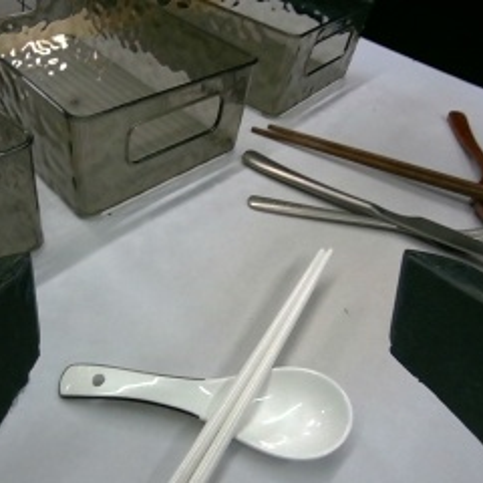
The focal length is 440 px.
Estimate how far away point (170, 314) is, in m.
0.246
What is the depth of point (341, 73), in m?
0.461
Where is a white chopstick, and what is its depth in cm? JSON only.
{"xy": [204, 457], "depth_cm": 19.5}
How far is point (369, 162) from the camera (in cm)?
36.0
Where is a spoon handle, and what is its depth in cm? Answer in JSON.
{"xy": [87, 381], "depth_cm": 21.0}
